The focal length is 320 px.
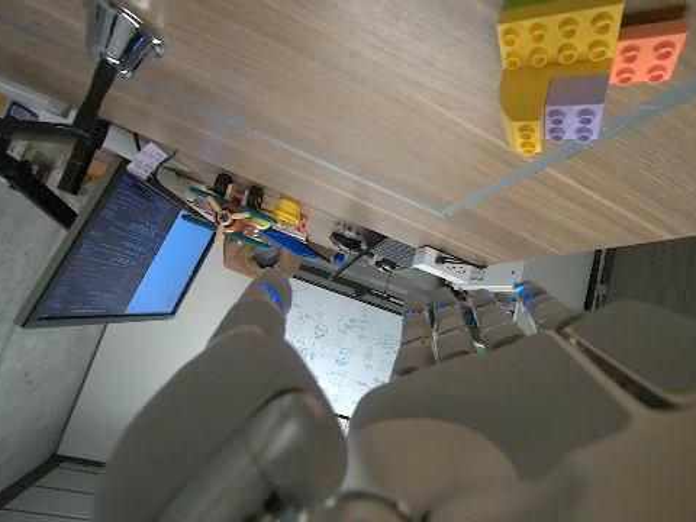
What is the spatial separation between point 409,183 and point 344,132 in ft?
0.417

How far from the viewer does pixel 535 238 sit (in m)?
0.516

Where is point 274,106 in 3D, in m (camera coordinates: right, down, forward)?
(-0.091, -0.183, 0.441)

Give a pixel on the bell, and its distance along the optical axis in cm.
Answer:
(121, 34), 38.3 cm

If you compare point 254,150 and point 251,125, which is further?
point 254,150

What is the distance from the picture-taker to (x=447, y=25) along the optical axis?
23.5 cm

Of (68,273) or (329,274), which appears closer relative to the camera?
(68,273)

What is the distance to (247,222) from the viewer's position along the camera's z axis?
1.044 m

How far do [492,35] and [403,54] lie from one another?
0.075 metres

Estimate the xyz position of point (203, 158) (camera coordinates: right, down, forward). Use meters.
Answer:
(-0.316, -0.208, 0.776)

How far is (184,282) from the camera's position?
1.287 m

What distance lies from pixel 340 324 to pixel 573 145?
2.021m

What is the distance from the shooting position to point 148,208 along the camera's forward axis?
0.909m

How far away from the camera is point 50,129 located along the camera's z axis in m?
0.811

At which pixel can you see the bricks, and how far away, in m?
(572, 65), 0.188 m

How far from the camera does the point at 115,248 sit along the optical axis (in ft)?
2.813

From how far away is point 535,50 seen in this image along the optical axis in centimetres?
19.1

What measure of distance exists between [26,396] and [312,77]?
2.227 metres

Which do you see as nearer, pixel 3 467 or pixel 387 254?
pixel 387 254
